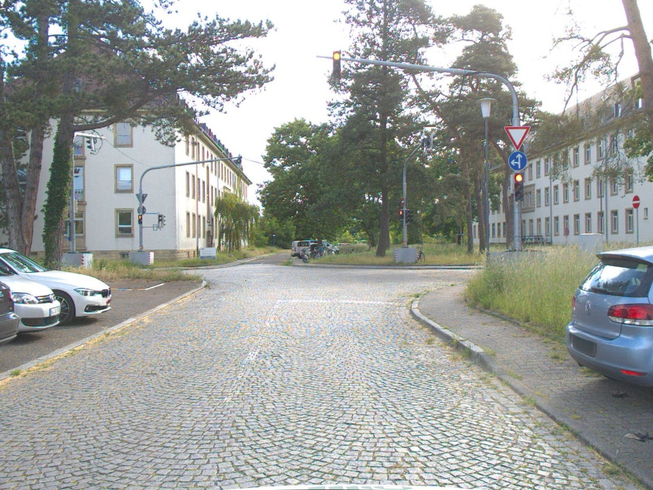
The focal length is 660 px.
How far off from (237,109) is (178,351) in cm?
1904

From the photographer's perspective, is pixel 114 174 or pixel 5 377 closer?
pixel 5 377

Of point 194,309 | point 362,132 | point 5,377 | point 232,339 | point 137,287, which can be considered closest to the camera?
point 5,377

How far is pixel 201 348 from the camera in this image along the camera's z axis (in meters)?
9.78

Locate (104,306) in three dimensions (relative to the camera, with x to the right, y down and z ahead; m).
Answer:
(-4.58, 1.22, 13.62)

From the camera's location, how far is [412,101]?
45.2 metres

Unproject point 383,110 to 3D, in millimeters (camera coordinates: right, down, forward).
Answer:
(3913, -8887, 45659)

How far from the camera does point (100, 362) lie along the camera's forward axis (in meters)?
8.82

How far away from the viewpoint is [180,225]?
5536cm

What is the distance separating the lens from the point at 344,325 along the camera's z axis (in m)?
12.4

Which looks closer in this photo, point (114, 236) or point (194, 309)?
point (194, 309)

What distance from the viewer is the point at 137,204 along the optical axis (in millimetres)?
53662

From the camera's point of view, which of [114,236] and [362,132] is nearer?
[362,132]

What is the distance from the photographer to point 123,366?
8502 millimetres

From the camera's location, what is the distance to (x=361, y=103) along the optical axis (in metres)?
49.2

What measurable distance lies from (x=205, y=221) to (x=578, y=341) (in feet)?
209

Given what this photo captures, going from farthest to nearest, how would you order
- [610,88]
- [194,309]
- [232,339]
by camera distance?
[610,88]
[194,309]
[232,339]

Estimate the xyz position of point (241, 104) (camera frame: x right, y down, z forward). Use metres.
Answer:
(-3.53, -5.56, 27.37)

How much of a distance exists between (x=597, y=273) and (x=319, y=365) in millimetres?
3485

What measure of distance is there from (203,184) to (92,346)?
192 feet

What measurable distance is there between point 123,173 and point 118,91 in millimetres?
30840

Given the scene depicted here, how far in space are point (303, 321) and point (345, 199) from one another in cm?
3484

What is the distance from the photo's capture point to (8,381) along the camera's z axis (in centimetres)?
804
